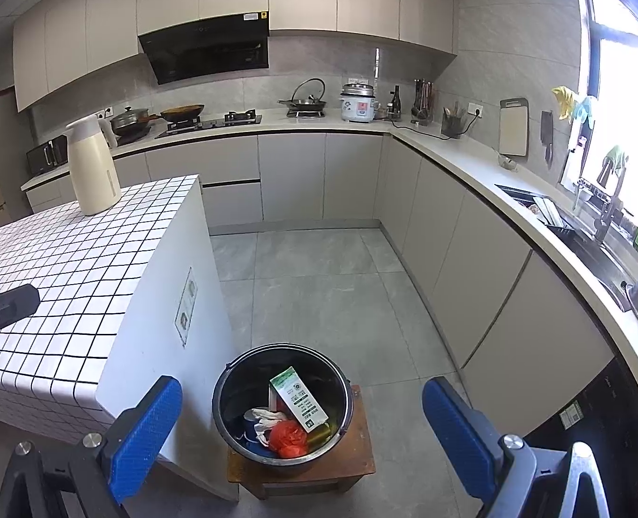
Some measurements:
Can you see the low wooden stool? -> Yes
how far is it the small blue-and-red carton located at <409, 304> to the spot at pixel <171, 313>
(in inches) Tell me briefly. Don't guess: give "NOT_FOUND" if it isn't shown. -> NOT_FOUND
Is the spot at pixel <399, 254> located more distant from the camera compared to the crumpled red bag? Don't guess: give "NOT_FOUND" if it isn't shown. -> Yes
Find a green-and-white carton. Give the pixel, then the depth in inches. Don't guess: give "NOT_FOUND" if it isn't shown. -> <298, 402>, 19.4 in
Give the pixel coordinates of the trash bucket. Don't guess: give "NOT_FOUND" if it isn't shown. -> <223, 395>
